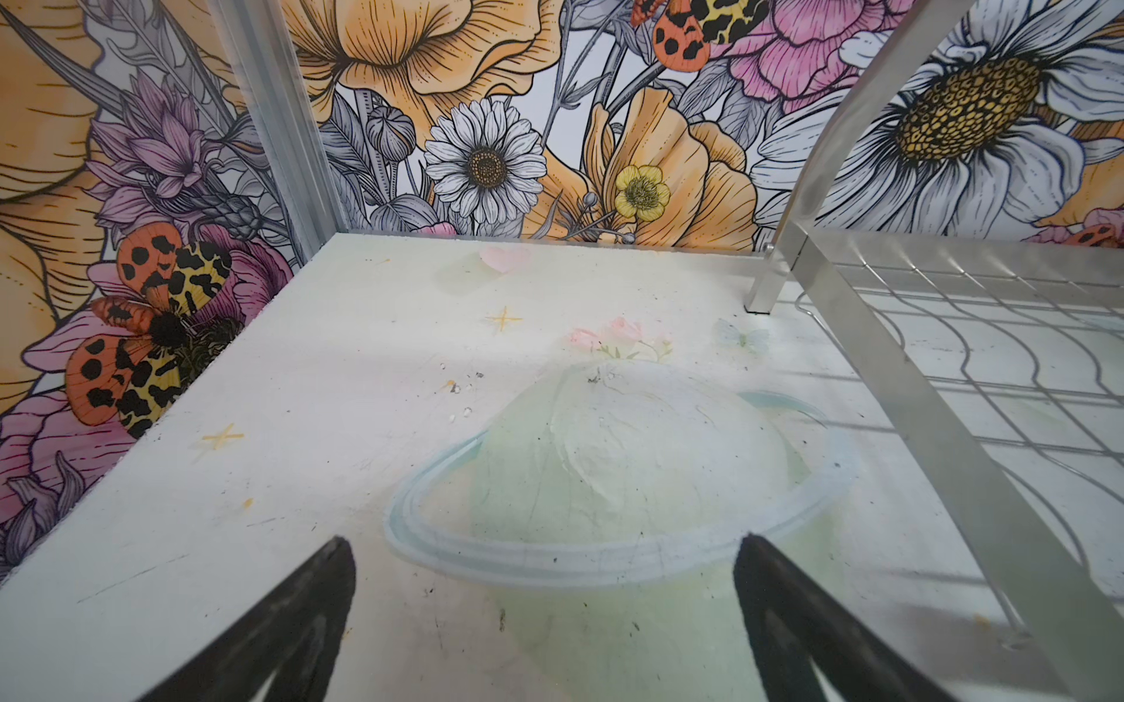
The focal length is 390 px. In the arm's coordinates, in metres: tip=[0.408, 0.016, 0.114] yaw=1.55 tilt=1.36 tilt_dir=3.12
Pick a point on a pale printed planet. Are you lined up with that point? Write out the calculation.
Pale printed planet: at (613, 463)
Where the gripper would land if lowered straight down: (539, 688)
Gap right in the picture ~ 0.044 m
Gap up in the picture ~ 0.098 m
Picture right, in the arm's axes = (cos(yaw), sin(yaw)) = (cos(1.55), sin(1.55)) = (0.021, 1.000)
Picture up, in the arm's axes = (-sin(yaw), cos(yaw)) = (-1.000, 0.021)
Move = gap right * picture right + gap up * picture up = 0.044 * (0.021, 1.000) + 0.098 * (-1.000, 0.021) = (-0.097, 0.046) m
New position = tip + move = (0.408, 0.016) + (-0.097, 0.046) = (0.311, 0.062) m
Distance to move = sqrt((-0.097)**2 + 0.046**2) = 0.107 m
Lined up (within 0.02 m)? 0.107 >= 0.02, so no
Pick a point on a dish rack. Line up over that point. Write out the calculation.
Dish rack: at (912, 389)
Where the gripper would land if lowered straight down: (539, 688)
Gap right in the picture ~ 0.180 m
Gap up in the picture ~ 0.092 m
Picture right, in the arm's axes = (cos(yaw), sin(yaw)) = (cos(1.55), sin(1.55)) = (0.021, 1.000)
Picture up, in the arm's axes = (-sin(yaw), cos(yaw)) = (-1.000, 0.021)
Move = gap right * picture right + gap up * picture up = 0.180 * (0.021, 1.000) + 0.092 * (-1.000, 0.021) = (-0.088, 0.182) m
New position = tip + move = (0.408, 0.016) + (-0.088, 0.182) = (0.320, 0.198) m
Distance to move = sqrt((-0.088)**2 + 0.182**2) = 0.202 m
Lined up to begin with (within 0.02 m)? 0.202 >= 0.02, so no
